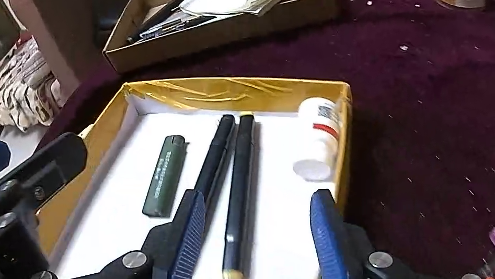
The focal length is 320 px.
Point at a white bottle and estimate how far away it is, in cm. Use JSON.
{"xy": [319, 124], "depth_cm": 22.7}
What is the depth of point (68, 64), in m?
1.21
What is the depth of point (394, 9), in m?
0.36
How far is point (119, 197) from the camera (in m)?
0.27
